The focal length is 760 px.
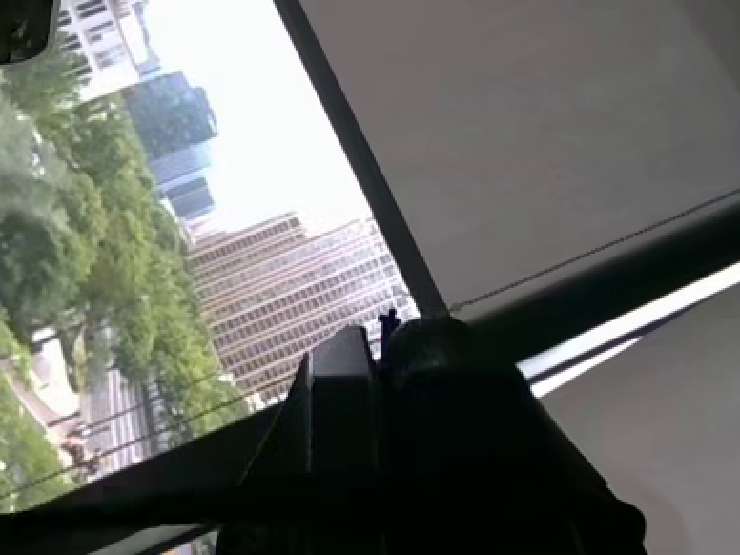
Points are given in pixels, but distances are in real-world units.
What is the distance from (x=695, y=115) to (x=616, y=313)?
0.794 feet

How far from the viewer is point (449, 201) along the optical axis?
72.7 cm

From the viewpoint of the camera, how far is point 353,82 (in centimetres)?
73.7

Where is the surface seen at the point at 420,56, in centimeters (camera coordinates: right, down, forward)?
(4.8, -21.6, 75.5)

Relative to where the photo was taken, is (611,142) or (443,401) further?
(611,142)

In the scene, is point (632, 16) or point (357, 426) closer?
point (357, 426)

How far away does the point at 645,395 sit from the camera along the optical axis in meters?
0.700

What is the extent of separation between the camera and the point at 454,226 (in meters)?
0.723

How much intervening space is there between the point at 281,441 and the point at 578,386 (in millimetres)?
660

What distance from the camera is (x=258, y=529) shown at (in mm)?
64

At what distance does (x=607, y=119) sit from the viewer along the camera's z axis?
0.779m

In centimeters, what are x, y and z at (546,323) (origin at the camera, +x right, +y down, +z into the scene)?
(15.6, 4.2, 69.2)

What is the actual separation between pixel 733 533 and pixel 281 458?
0.709 metres

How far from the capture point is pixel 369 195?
0.717 meters

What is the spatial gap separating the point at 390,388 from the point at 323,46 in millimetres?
700

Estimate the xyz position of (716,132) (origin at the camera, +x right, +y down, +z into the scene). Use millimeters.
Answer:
(348, -146, 800)

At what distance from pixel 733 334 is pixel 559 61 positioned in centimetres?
31.1

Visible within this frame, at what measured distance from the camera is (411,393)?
7.4cm

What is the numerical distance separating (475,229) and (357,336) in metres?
0.644

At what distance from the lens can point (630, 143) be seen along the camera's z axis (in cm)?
77.6
